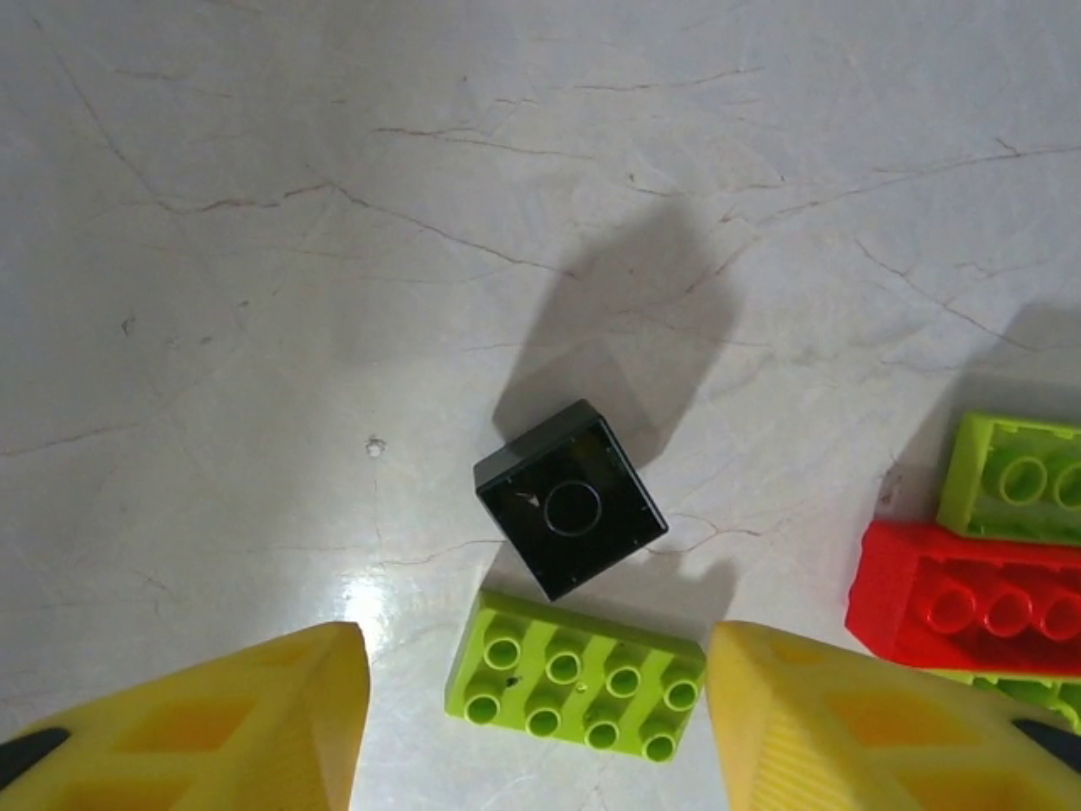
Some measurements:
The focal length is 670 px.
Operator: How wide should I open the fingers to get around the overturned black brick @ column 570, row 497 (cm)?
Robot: 3.0
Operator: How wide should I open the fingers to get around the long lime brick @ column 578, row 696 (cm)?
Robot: 3.2
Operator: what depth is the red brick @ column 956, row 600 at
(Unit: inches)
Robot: 6.5
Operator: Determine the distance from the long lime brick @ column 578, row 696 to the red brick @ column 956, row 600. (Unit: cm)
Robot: 9.8
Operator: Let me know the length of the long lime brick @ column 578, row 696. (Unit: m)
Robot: 0.061
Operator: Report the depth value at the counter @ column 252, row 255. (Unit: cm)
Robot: 14.8
